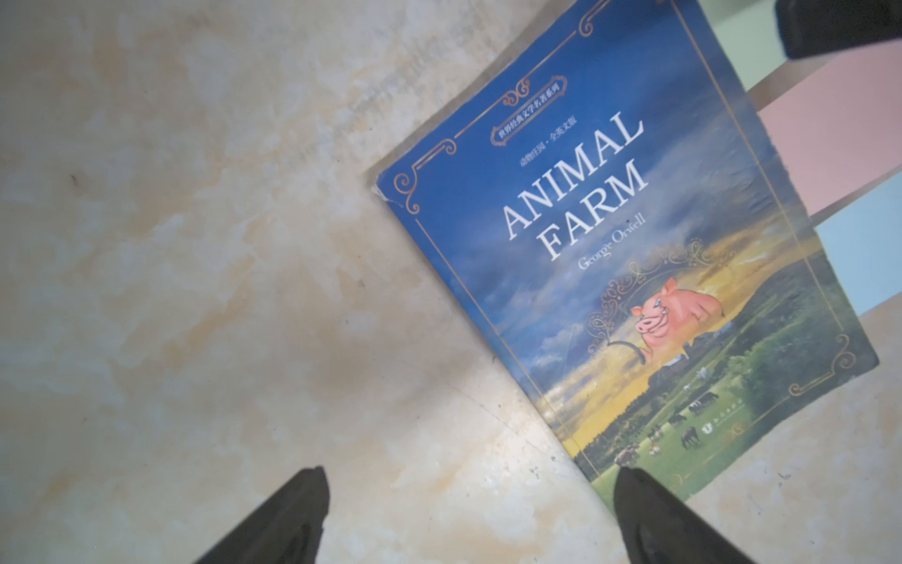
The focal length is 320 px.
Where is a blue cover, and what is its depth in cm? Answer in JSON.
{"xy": [596, 204], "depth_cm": 14.6}
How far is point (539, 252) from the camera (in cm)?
14.7
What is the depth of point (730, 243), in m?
0.154
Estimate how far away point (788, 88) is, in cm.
15.1
